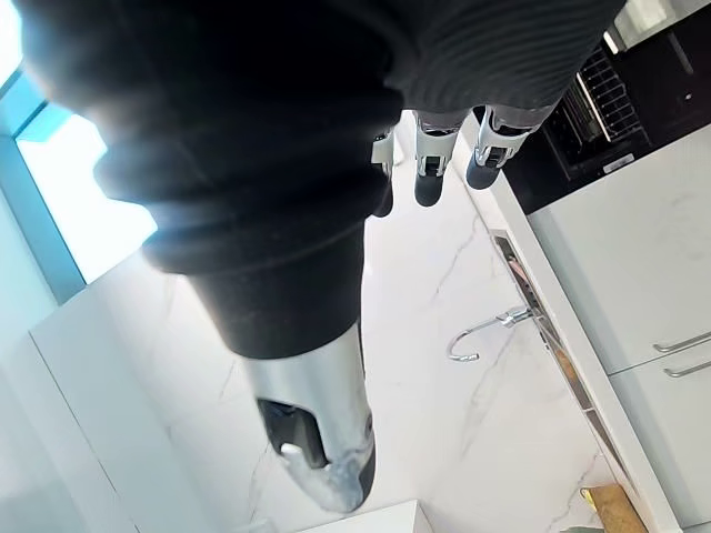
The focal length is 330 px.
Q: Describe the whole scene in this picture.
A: A robot hand with black covering and silver fingertips fills much of the view, which is tilted on its side. Behind it is a bright kitchen with a curved faucet, a white wall with grey veins, and pale cabinets with metal handles. A black oven is at the upper right and a bright window is at the left.
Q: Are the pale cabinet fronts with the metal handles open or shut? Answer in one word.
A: Shut
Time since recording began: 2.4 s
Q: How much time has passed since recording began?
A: 2.4 seconds
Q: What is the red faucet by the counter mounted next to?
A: The faucet isn't red; it is silver and stands in front of the veined white wall.
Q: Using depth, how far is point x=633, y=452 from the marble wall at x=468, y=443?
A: 57.5 centimetres
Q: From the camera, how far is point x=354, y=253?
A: 6.1 centimetres
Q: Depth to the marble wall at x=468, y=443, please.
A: 121.9 centimetres
